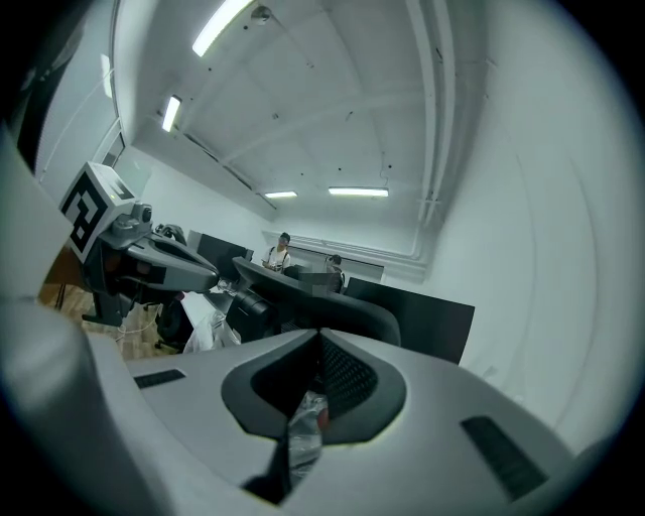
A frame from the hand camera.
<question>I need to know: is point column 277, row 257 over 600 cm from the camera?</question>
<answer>no</answer>
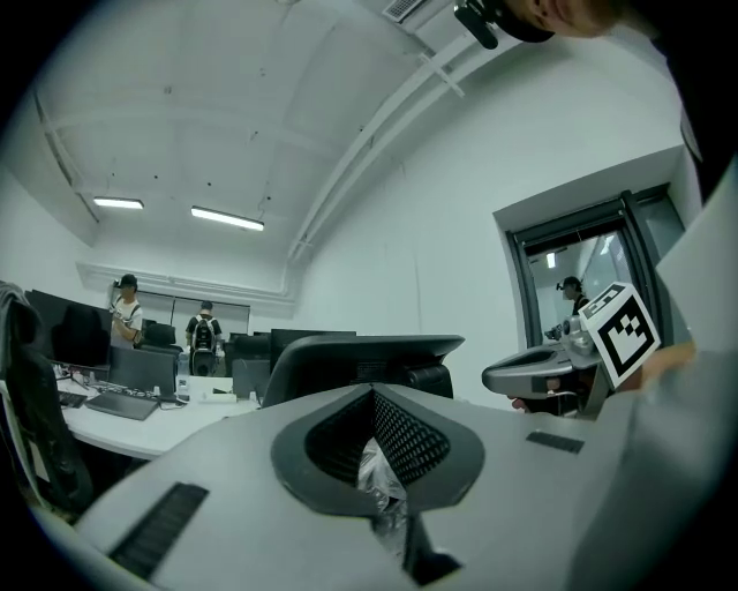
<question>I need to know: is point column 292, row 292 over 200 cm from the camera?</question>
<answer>yes</answer>
